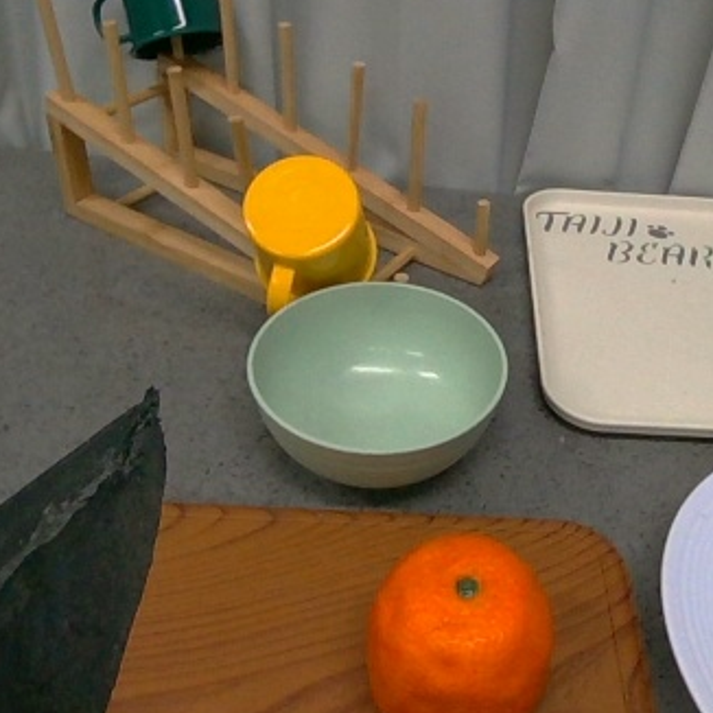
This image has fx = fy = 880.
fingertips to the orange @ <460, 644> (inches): 9.1
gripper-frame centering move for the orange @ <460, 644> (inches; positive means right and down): -0.1, 7.8
